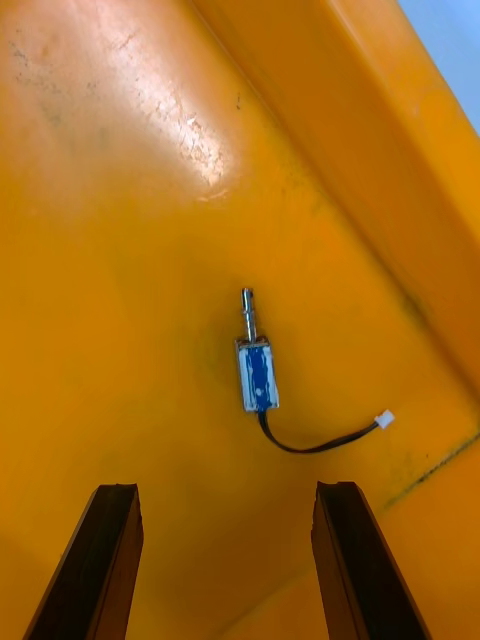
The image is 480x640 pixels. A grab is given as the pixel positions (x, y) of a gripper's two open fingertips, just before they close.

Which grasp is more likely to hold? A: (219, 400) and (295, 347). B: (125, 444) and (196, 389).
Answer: A

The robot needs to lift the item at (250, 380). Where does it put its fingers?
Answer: [[212, 381], [296, 366]]

